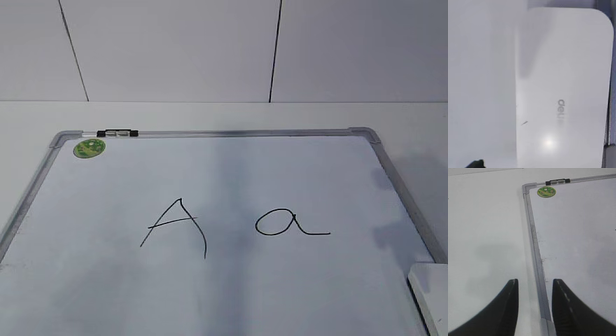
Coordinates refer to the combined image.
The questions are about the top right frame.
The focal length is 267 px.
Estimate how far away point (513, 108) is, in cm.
21.8
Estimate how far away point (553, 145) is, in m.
0.186
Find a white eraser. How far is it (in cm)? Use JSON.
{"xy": [564, 97], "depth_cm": 17.5}
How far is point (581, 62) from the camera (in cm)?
17.1
